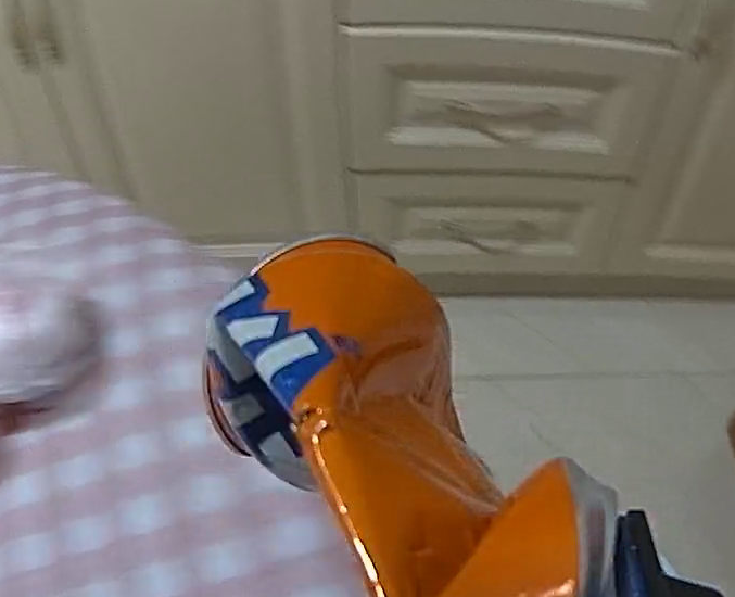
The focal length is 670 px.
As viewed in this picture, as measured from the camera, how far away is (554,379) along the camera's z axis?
1045 millimetres

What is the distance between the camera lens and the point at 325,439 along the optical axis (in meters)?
0.083

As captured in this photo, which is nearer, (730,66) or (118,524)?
(118,524)

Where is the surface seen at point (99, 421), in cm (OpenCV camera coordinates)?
(-10.3, 4.2, 23.4)

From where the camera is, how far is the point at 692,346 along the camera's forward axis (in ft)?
3.505

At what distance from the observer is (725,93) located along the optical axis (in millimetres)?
760

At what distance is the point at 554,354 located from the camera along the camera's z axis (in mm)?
1074

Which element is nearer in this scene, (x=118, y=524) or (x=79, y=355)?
(x=118, y=524)

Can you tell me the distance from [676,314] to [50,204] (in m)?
1.074

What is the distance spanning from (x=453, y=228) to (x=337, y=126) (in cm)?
25.4

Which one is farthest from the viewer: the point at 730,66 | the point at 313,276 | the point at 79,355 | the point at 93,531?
the point at 730,66

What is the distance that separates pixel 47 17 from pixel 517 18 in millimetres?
582

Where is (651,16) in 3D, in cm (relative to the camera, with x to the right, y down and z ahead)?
(31.4, -34.4, 69.2)

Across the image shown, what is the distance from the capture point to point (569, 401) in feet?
3.338

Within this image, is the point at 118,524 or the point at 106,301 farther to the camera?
the point at 106,301

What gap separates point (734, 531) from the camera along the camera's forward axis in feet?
2.809

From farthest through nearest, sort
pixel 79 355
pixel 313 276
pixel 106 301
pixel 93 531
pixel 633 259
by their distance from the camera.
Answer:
1. pixel 633 259
2. pixel 106 301
3. pixel 79 355
4. pixel 93 531
5. pixel 313 276

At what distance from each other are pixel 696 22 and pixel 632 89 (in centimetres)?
12.5

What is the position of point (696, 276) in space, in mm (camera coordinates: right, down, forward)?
(560, -47, 1052)

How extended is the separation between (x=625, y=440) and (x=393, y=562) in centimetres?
100.0

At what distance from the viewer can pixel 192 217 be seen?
3.312ft

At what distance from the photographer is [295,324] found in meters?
0.101

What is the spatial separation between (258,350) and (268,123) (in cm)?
81.3
